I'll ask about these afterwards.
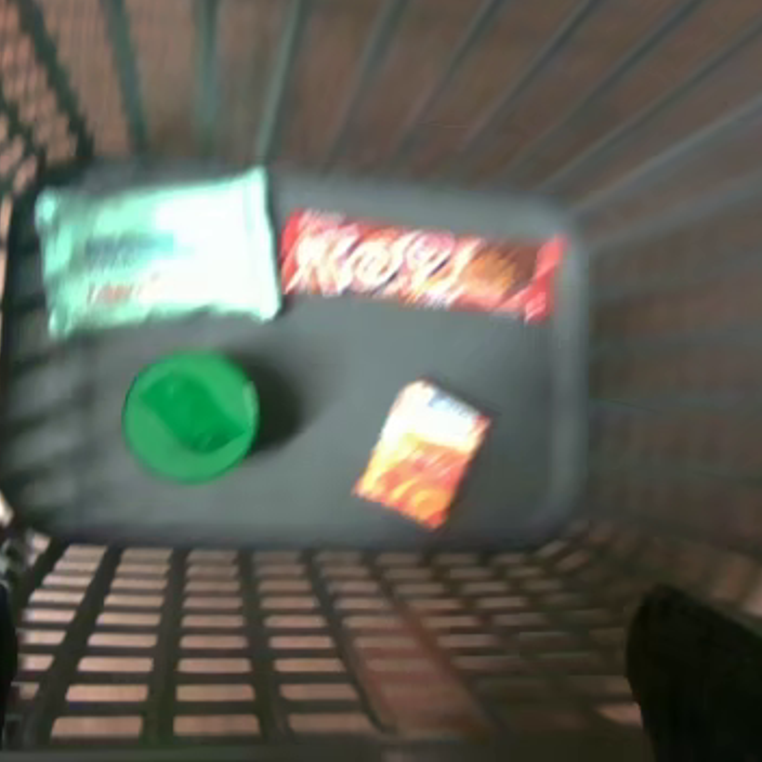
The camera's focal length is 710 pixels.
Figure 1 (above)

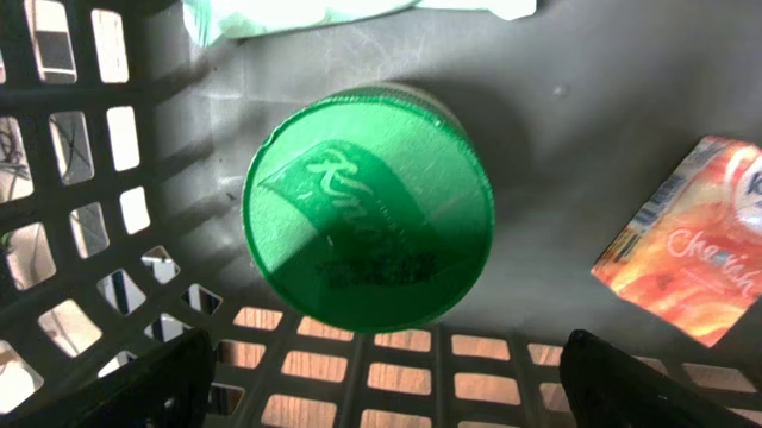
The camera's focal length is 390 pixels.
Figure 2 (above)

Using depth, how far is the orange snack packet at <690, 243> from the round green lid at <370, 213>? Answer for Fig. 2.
Straight line: 13.6 centimetres.

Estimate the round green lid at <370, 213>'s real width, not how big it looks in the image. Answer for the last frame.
Around 6.3 centimetres across.

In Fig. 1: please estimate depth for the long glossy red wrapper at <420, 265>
Approximately 43.1 centimetres.

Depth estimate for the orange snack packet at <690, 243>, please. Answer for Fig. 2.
15.1 centimetres, roughly.

